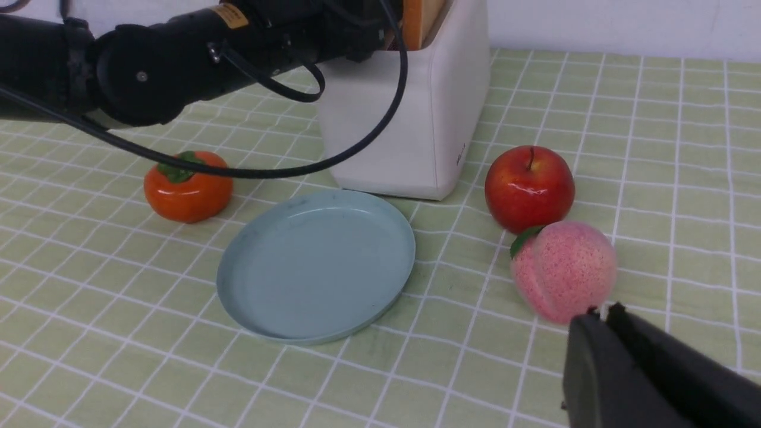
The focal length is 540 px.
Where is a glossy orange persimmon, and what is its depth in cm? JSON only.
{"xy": [188, 197], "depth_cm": 56.2}
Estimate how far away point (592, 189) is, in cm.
55.5
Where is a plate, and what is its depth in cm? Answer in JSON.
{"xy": [315, 269], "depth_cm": 52.2}
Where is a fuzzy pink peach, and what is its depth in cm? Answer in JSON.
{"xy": [563, 265], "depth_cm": 40.6}
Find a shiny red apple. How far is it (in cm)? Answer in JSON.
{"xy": [530, 191], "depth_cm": 47.3}
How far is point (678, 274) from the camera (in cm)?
46.5
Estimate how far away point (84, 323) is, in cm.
51.9
